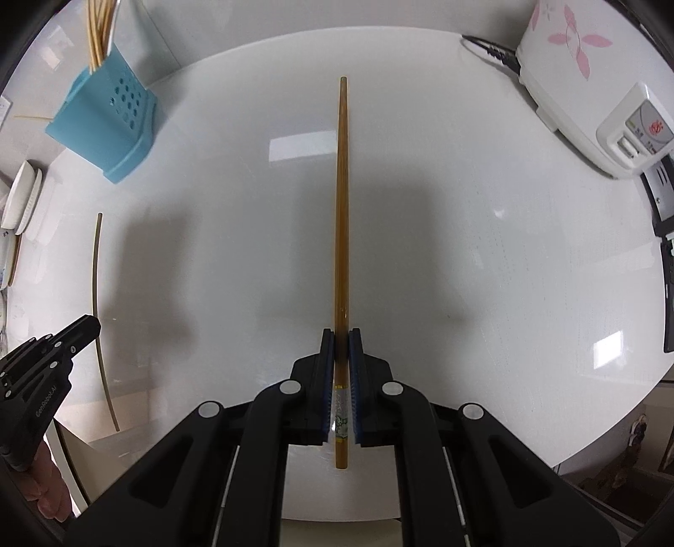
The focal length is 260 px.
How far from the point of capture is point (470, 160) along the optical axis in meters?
0.18

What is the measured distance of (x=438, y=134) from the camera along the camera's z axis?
0.19 metres

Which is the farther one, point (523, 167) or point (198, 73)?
point (198, 73)

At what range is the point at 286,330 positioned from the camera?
0.16 m

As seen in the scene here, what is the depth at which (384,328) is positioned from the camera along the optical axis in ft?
0.53

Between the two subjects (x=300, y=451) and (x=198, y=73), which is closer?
(x=300, y=451)

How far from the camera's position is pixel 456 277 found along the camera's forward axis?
164 mm

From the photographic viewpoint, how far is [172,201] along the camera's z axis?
0.19m

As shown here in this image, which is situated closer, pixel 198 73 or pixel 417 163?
pixel 417 163

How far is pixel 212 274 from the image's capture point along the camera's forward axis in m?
0.17

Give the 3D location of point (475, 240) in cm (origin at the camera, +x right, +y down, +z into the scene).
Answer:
(9.5, -2.5, 16.8)

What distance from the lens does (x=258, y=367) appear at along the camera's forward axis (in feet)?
0.52

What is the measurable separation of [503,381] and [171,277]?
0.26 m

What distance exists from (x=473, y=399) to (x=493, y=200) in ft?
0.49

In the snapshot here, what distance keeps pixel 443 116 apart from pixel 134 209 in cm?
31.4

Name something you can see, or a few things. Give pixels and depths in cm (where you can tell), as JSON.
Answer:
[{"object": "dark chopstick", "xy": [342, 202], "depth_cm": 17.4}, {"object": "white cooker", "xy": [590, 105]}, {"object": "white table", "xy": [485, 253], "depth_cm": 16.6}]

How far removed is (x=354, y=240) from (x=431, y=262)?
0.05 m

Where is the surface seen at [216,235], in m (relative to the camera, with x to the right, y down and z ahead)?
(-0.097, -0.030, 0.180)
